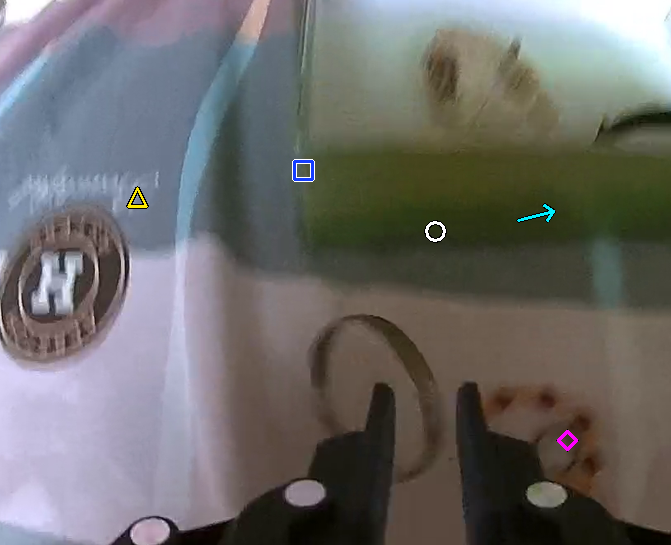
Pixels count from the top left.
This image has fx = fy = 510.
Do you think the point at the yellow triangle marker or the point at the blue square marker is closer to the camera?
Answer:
the point at the blue square marker
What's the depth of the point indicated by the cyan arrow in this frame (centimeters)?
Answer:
19.9 centimeters
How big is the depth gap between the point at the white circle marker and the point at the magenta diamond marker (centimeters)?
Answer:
3.1 centimeters
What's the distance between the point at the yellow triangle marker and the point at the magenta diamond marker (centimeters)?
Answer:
23.1 centimeters
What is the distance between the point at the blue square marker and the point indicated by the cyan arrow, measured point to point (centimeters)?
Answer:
10.7 centimeters
